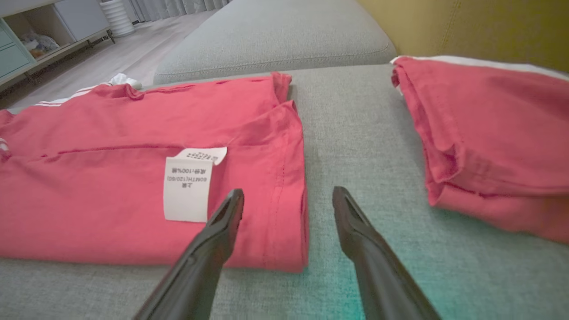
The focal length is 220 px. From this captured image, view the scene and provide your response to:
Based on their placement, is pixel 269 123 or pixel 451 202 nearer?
pixel 451 202

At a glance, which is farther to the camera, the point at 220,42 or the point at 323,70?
the point at 220,42

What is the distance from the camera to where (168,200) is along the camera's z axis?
116mm

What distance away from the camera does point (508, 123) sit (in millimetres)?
113

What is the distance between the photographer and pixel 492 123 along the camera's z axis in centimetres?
11.5

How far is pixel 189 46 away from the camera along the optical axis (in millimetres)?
509

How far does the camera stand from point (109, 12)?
233.3 centimetres

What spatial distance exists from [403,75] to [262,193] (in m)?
0.136

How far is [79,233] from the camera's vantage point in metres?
0.121

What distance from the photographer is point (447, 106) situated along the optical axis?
0.427ft

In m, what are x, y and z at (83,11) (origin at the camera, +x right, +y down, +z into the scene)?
(-1.892, -1.568, 1.931)

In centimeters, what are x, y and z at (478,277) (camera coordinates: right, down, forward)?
(8.7, 4.5, 9.6)

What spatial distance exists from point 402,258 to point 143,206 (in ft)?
0.471

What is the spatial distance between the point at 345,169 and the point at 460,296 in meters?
0.085

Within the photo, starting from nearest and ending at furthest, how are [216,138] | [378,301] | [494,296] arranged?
1. [378,301]
2. [494,296]
3. [216,138]

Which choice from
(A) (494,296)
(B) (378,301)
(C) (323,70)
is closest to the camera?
(B) (378,301)

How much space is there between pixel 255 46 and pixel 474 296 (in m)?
0.506

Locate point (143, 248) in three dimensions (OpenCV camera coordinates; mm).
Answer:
(-72, 36, 111)

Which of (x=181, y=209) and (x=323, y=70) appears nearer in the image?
(x=181, y=209)

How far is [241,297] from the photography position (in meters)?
0.101

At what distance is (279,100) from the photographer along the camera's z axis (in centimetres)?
19.8

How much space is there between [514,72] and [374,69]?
148mm

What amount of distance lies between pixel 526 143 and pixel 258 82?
0.214 meters
